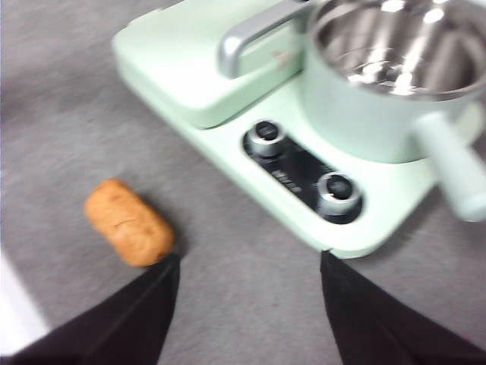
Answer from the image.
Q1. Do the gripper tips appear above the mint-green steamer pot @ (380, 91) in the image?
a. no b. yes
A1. a

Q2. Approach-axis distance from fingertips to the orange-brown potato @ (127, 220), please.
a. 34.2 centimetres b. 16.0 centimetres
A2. b

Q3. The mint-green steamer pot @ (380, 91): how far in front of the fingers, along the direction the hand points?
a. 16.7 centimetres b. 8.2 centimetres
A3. a

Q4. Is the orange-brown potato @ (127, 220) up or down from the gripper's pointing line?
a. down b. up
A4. a

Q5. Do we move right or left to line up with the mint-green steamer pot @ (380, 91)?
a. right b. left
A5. a

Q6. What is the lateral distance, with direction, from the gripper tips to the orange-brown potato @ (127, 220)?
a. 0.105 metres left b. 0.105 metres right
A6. a

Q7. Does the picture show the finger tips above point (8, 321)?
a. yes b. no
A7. a

